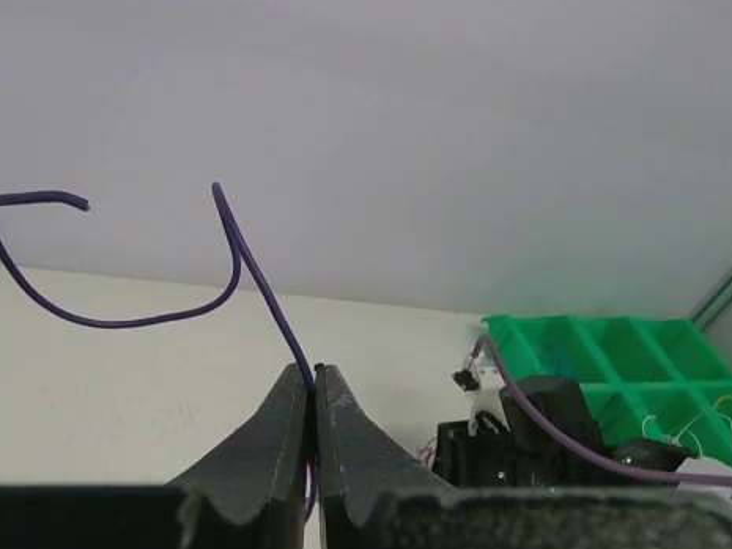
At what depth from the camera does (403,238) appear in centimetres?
89.3

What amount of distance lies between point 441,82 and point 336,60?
0.129m

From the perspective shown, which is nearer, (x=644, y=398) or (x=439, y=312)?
(x=644, y=398)

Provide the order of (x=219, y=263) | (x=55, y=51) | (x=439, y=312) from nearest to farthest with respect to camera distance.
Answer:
(x=55, y=51)
(x=219, y=263)
(x=439, y=312)

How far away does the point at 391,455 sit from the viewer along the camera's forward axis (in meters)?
0.088

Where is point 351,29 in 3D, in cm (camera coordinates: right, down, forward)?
(-1.7, -26.6, 68.4)

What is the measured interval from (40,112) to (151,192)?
156 millimetres

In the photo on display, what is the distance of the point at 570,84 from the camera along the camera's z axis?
30.58 inches

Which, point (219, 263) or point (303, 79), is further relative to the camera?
point (219, 263)

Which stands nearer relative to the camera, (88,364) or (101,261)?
(88,364)

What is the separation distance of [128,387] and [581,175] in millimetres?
657

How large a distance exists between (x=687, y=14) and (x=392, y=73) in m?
0.342

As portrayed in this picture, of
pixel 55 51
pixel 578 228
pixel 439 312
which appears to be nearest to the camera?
pixel 55 51

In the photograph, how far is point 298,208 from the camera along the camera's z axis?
0.825 meters

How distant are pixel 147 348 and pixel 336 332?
10.53 inches

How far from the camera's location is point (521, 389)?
55.5 cm

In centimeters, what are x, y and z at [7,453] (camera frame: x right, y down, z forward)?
(-37.8, 18.8, 61.0)

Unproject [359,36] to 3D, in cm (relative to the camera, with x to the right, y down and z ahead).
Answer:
(-0.8, -26.0, 69.0)

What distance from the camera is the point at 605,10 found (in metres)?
0.723

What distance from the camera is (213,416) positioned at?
72.4 centimetres

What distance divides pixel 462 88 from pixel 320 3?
0.198m

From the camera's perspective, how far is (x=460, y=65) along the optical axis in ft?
2.411

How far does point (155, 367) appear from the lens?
0.752 m
